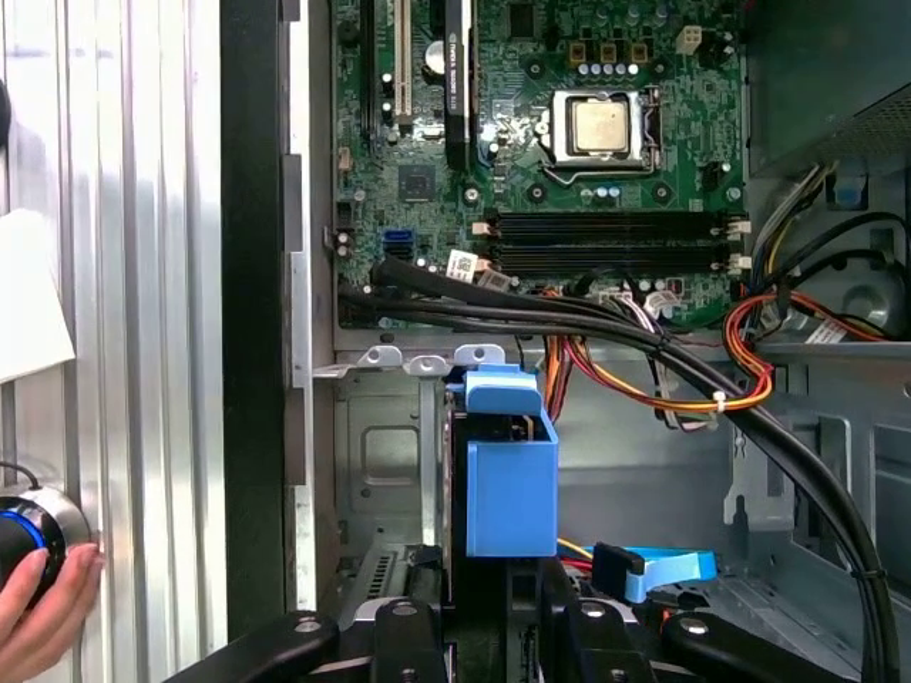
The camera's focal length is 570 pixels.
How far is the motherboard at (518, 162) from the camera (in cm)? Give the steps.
Real size ~ 24.2 cm
Endpoints: (336, 162), (742, 162)
Apparent size = 742 - 336 = 406 px
Depth = focal length * real size / apparent size = 570 * 24.2 / 406 = 34.0 cm
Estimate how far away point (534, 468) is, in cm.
11.9
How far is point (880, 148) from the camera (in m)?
0.30
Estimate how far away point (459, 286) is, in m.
0.26
